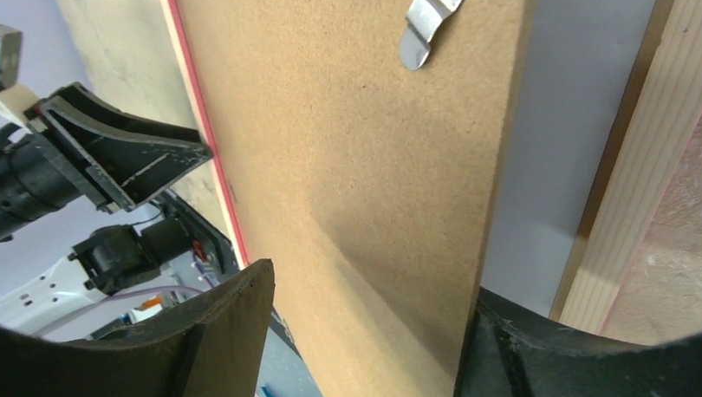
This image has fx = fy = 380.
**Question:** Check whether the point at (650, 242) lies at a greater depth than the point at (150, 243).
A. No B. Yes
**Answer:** A

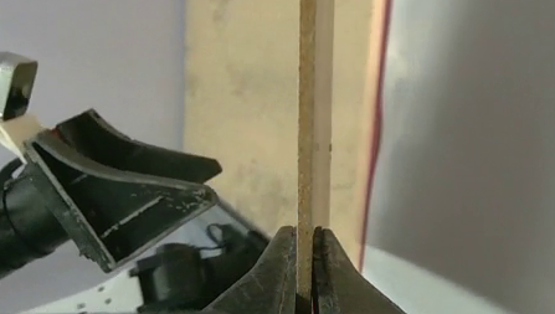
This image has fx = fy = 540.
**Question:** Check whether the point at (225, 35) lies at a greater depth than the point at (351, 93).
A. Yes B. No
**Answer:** A

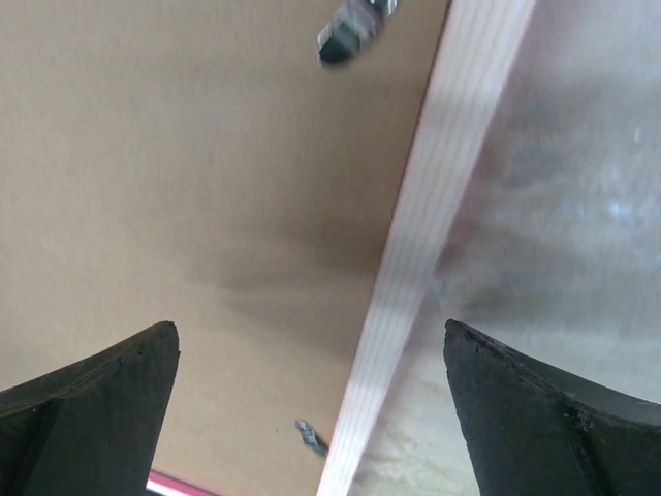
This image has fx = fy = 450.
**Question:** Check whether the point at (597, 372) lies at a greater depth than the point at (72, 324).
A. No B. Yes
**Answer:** A

